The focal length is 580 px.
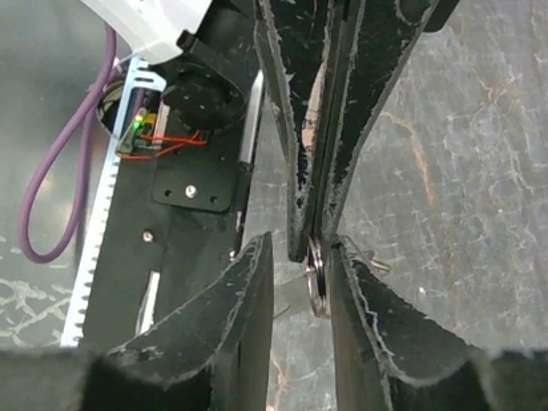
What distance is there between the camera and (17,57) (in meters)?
0.547

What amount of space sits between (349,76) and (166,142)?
1.301 feet

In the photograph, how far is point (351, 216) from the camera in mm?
514

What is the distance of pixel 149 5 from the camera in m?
0.366

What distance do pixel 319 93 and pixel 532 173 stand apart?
0.455 m

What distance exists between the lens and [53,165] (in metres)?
0.517

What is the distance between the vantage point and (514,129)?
0.540 meters

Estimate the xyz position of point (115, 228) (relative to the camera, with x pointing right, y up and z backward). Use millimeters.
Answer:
(-135, -19, -502)

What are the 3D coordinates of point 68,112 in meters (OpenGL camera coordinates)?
(-0.187, 0.086, -0.532)

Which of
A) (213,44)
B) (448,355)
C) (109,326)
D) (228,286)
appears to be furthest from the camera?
(109,326)

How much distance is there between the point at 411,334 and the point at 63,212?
1.538 ft

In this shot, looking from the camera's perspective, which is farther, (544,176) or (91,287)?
(544,176)

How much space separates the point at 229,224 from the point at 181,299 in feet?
0.248

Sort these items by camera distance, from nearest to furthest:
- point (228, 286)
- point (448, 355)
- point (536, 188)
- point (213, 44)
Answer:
point (448, 355) → point (228, 286) → point (213, 44) → point (536, 188)

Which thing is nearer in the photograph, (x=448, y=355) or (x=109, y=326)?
(x=448, y=355)

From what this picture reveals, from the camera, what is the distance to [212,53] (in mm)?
388

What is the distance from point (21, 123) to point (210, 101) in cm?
21.2

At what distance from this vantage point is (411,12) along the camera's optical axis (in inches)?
4.82

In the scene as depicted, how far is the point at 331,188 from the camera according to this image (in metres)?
0.151

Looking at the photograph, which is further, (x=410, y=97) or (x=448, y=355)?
(x=410, y=97)

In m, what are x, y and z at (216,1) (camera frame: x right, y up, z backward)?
(-0.040, 0.142, -0.398)

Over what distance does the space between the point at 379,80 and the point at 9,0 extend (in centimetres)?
54.2

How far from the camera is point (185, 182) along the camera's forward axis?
505 millimetres
